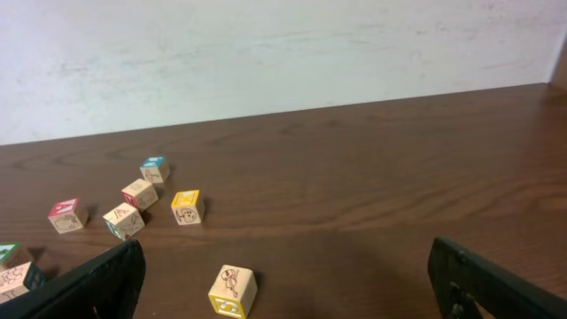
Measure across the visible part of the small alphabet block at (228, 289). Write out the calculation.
Real span ≈ 3.7 cm
Opposite edges: (214, 285), (253, 298)
Span in pixels = sqrt((253 - 214)^2 + (298 - 285)^2) = 41 px
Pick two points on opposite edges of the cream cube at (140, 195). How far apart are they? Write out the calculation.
Real span ≈ 3.8 cm
Opposite edges: (132, 183), (148, 206)
Span in pixels = sqrt((148 - 132)^2 + (206 - 183)^2) = 28 px
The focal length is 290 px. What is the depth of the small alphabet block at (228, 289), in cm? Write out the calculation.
Depth = focal length * real span / span in pixels = 290 * 3.7 / 41 = 26.2 cm
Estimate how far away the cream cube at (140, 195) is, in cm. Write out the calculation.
Depth = focal length * real span / span in pixels = 290 * 3.8 / 28 = 39.4 cm
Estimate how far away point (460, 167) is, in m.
0.39
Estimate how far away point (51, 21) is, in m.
0.51
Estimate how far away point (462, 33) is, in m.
0.53
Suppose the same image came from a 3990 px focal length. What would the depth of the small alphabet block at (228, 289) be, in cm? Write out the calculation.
Depth = focal length * real span / span in pixels = 3990 * 3.7 / 41 = 360.1 cm
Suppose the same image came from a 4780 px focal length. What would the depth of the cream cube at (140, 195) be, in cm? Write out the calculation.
Depth = focal length * real span / span in pixels = 4780 * 3.8 / 28 = 648.7 cm
